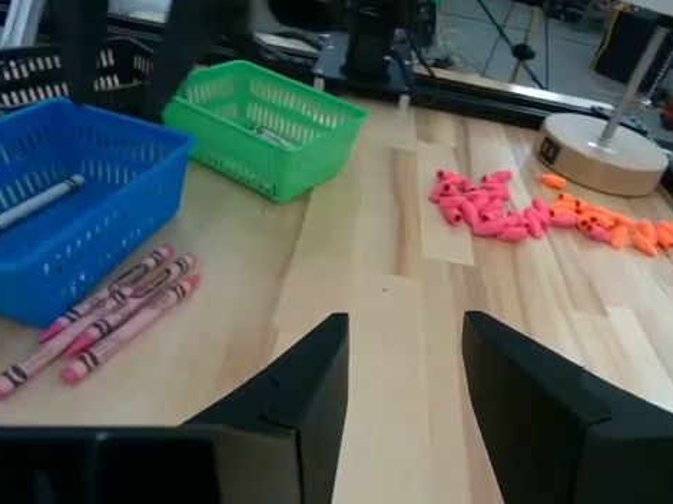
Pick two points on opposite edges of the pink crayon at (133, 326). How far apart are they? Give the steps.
True size ≈ 9.1 cm
Edges: (64, 381), (199, 275)
Apparent size = √((199 - 64)² + (381 - 275)²) = 172 px
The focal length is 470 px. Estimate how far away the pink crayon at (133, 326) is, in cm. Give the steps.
Depth = focal length × true size / apparent size = 470 × 9.1 / 172 = 24.9 cm
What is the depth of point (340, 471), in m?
0.211
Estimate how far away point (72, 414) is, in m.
0.210
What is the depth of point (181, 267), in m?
0.288
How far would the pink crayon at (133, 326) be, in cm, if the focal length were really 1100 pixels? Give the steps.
Depth = focal length × true size / apparent size = 1100 × 9.1 / 172 = 58.2 cm
